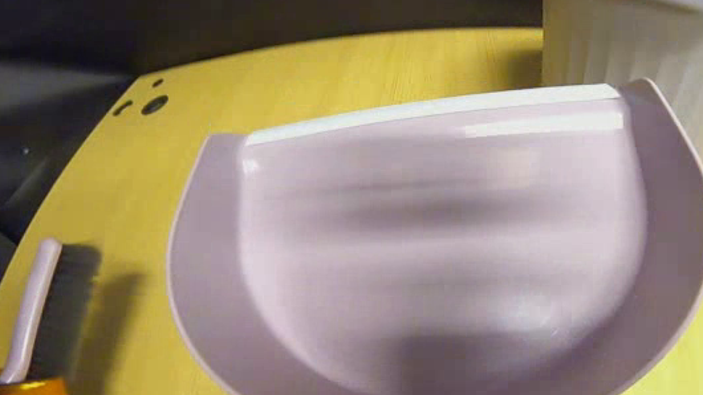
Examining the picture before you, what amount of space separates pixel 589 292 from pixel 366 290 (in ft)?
0.289

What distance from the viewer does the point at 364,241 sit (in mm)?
180

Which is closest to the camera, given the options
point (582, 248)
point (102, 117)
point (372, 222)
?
point (582, 248)

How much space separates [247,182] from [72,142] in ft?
2.268

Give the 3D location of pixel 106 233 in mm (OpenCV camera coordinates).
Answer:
(-329, 46, 497)

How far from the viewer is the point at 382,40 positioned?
621mm

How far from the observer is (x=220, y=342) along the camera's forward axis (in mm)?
138

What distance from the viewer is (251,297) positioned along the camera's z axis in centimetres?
17.4

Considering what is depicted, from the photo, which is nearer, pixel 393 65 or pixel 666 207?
pixel 666 207

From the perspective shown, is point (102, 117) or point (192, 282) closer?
point (192, 282)

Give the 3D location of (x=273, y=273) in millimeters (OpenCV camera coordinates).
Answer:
(-35, 38, 184)

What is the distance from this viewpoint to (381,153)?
0.189m

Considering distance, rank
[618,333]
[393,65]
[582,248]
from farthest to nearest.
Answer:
[393,65] → [582,248] → [618,333]

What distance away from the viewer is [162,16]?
598 millimetres

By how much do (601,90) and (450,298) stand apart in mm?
127

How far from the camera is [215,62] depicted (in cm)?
71.6

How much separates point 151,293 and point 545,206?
405 mm

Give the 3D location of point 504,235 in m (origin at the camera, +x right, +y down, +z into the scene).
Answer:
(0.061, 0.017, 0.160)

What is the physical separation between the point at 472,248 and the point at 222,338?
0.342 ft

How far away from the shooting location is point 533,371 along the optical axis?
12.6cm

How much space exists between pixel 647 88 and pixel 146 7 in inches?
27.74

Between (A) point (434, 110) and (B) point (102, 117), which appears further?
(B) point (102, 117)

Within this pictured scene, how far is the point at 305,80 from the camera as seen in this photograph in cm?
58.9
